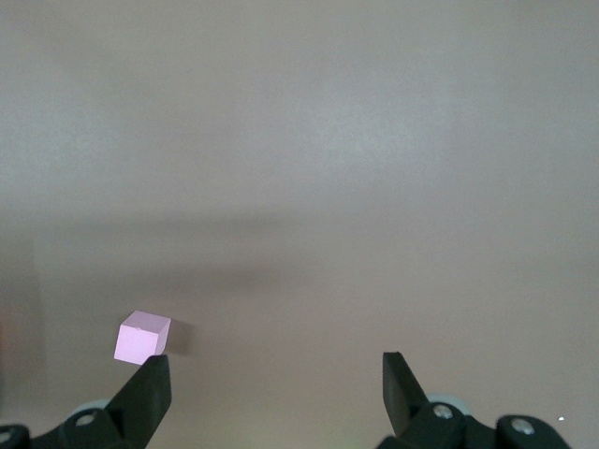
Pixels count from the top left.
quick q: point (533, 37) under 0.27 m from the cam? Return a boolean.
false

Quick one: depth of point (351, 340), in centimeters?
The camera is 63.3 cm from point (351, 340).

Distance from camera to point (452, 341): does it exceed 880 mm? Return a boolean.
false

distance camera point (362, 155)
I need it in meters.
0.578 m or so.

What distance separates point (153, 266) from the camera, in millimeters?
That's 611 mm.

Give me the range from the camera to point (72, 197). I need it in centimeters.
It's roughly 59.2 cm from the lens.

